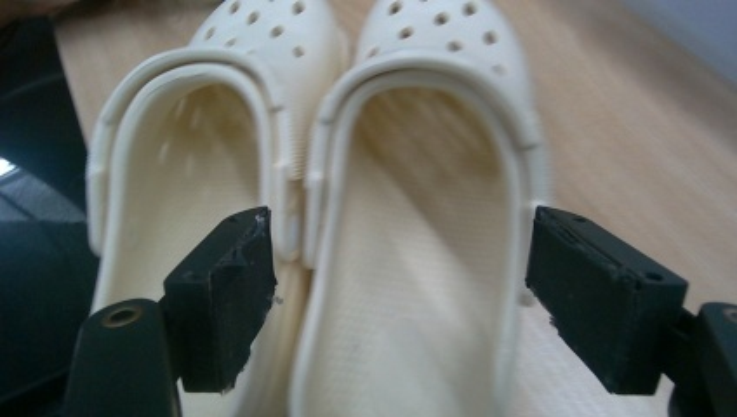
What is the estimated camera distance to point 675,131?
223 mm

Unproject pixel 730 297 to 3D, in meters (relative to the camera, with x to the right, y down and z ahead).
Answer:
(0.174, 0.043, 0.181)

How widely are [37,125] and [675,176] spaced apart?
0.465 m

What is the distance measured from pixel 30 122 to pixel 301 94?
294 mm

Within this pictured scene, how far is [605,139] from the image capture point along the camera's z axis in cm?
22.6

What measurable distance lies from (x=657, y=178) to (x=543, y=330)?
113 mm

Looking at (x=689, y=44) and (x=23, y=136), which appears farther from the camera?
(x=23, y=136)

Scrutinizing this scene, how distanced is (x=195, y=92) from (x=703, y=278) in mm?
258

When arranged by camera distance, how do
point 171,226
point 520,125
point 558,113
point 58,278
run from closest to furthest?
point 520,125, point 171,226, point 558,113, point 58,278

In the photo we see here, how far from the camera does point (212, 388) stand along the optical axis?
0.070 metres

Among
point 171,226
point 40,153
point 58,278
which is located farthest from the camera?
point 40,153

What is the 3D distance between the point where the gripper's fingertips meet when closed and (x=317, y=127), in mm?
50

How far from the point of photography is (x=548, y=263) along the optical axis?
0.295 feet

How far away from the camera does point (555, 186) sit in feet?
0.712

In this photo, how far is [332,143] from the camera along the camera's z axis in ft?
0.454

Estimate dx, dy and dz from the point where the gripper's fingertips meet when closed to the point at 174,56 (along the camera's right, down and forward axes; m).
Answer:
(-0.083, -0.065, 0.032)

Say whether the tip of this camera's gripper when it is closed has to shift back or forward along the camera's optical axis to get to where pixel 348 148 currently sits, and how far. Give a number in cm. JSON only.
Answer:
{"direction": "forward", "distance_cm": 2.8}

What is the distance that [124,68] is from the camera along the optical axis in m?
0.306

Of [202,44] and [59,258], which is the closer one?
[202,44]

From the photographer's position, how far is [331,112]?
133 mm

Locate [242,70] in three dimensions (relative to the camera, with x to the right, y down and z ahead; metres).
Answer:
(-0.048, -0.053, 0.144)

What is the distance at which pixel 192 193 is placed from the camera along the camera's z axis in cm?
18.7

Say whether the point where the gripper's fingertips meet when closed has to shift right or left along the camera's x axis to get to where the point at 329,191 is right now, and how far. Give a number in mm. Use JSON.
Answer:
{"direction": "left", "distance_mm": 23}

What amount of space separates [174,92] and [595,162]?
0.223m

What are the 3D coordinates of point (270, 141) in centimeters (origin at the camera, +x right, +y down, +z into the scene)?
(-3.7, -2.5, 14.4)

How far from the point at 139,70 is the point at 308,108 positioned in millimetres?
67

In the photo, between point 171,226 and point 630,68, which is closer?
point 171,226
